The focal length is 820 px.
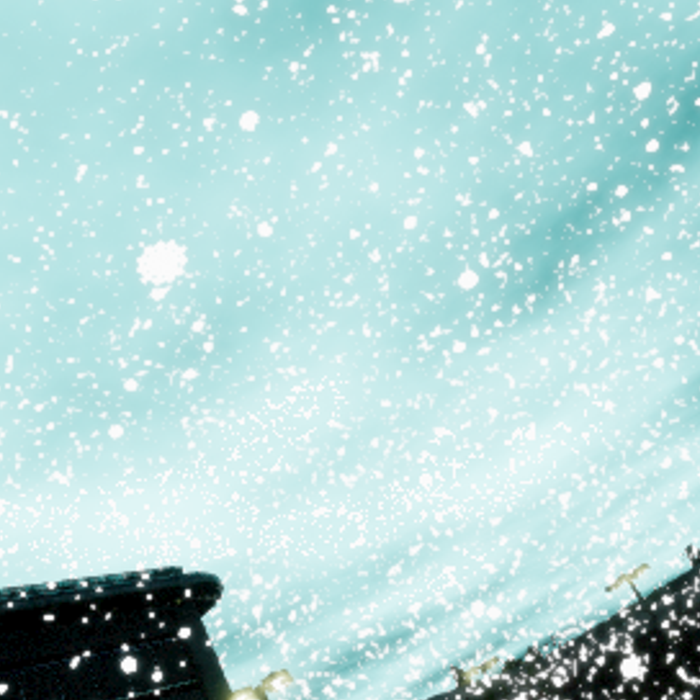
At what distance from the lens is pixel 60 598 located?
22886 millimetres

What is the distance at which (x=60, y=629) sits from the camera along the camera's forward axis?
77.5 feet

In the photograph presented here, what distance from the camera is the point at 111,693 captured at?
76.6ft

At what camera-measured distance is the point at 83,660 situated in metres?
23.5

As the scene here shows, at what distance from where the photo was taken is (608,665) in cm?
5575

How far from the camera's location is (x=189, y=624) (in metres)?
26.5

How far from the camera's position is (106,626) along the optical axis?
2472cm

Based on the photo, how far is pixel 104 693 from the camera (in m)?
23.2
